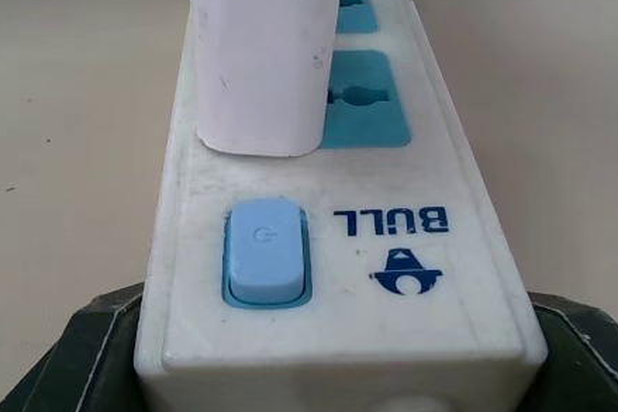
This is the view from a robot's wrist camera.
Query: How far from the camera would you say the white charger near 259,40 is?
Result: 80 mm.
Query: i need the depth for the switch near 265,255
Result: 78 mm.
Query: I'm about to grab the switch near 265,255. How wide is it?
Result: 12 mm.
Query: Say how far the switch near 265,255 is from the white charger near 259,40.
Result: 31 mm.
